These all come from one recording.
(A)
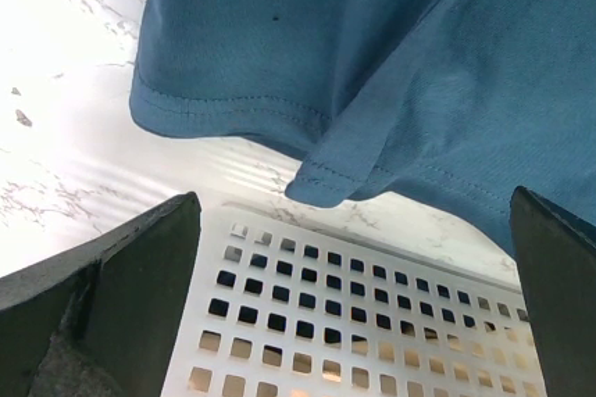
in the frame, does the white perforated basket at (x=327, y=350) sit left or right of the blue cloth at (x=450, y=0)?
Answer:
left
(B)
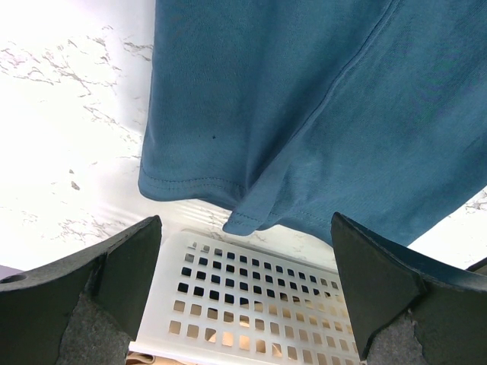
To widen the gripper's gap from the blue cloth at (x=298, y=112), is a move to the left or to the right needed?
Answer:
left
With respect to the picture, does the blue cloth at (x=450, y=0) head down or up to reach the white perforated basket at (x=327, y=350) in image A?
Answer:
down
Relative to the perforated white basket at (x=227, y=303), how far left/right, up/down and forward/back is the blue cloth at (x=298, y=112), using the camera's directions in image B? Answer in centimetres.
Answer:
right by 4.0 / up by 11.6 / back by 3.5
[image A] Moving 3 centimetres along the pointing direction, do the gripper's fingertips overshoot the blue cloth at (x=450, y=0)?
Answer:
No.
